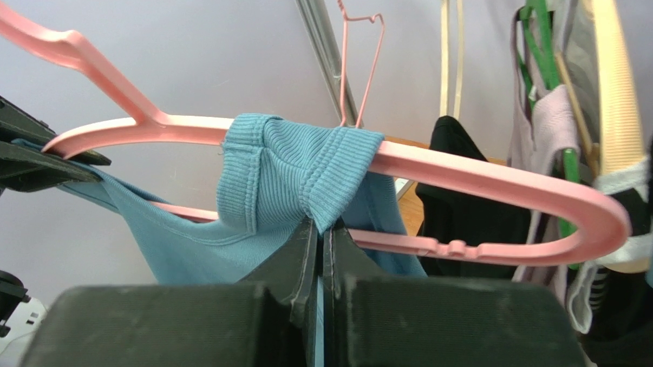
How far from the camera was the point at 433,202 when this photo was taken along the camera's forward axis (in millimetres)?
378

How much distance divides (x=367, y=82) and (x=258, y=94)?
301mm

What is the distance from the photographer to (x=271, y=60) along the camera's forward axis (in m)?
0.897

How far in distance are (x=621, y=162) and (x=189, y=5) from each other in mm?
797

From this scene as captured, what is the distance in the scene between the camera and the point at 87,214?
71.5cm

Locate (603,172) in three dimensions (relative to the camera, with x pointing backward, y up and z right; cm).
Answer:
(-22.0, 0.7, 17.4)

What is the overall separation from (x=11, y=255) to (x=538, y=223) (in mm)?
859

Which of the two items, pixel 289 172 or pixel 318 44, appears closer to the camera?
pixel 289 172

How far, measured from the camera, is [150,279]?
837 mm

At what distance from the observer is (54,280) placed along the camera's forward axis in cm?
70.4

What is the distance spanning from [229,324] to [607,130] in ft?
0.878

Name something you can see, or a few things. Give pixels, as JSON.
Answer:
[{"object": "pink hanger", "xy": [482, 175]}]

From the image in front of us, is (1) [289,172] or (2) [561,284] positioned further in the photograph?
(2) [561,284]

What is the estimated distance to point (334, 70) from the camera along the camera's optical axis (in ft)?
3.308

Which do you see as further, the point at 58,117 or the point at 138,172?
the point at 138,172

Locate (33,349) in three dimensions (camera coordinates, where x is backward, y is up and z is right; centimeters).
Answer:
(-3.0, -1.5, -2.6)

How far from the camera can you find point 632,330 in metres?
0.298

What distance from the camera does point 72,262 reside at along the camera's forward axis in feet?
2.352
